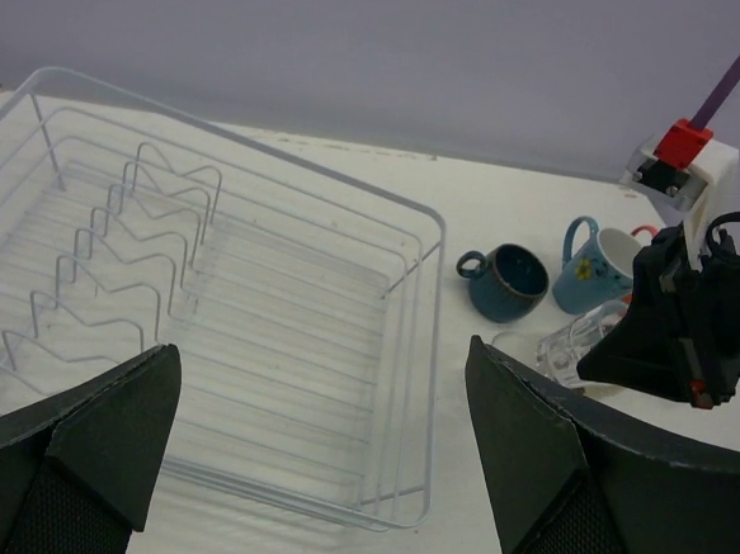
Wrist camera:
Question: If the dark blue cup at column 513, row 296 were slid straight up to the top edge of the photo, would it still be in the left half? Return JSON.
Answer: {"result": "no"}

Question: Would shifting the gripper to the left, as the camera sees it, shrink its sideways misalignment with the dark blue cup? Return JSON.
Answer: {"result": "no"}

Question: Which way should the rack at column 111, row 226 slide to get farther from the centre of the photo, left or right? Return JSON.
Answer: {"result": "left"}

